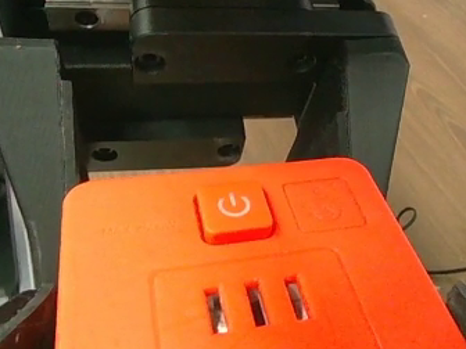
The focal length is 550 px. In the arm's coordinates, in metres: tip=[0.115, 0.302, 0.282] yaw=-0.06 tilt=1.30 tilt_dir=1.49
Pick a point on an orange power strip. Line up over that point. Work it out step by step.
Orange power strip: at (254, 316)
Going straight down, the gripper lands at: (254, 318)
Gap right in the picture ~ -0.001 m
Gap up in the picture ~ -0.008 m
Picture right, in the arm's axes = (cos(yaw), sin(yaw)) = (cos(-0.06), sin(-0.06)) = (0.998, -0.060)
Picture up, in the arm's axes = (-sin(yaw), cos(yaw)) = (0.060, 0.998)
Move = gap right * picture right + gap up * picture up = -0.001 * (0.998, -0.060) + (-0.008) * (0.060, 0.998) = (-0.001, -0.008) m
New position = tip + move = (0.115, 0.302) + (-0.001, -0.008) = (0.114, 0.294) m
Distance to move = sqrt((-0.001)**2 + (-0.008)**2) = 0.008 m
Already lined up (within 0.02 m)? 0.008 < 0.02, so yes
